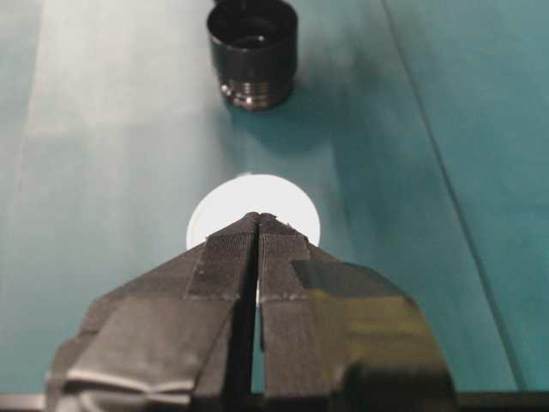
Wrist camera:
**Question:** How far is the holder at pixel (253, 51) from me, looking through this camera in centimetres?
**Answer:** Roughly 38.4 centimetres.

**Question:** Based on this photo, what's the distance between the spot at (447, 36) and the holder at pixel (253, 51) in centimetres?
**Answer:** That's roughly 21.1 centimetres.

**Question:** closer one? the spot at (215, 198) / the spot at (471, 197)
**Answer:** the spot at (215, 198)

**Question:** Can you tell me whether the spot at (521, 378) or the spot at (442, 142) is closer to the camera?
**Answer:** The spot at (521, 378), by the look of it.

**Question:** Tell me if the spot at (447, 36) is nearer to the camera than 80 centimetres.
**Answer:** yes

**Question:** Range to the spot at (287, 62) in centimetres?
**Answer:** That's 41.7 centimetres.

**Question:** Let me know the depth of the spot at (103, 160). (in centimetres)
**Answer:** It's about 44.3 centimetres away.

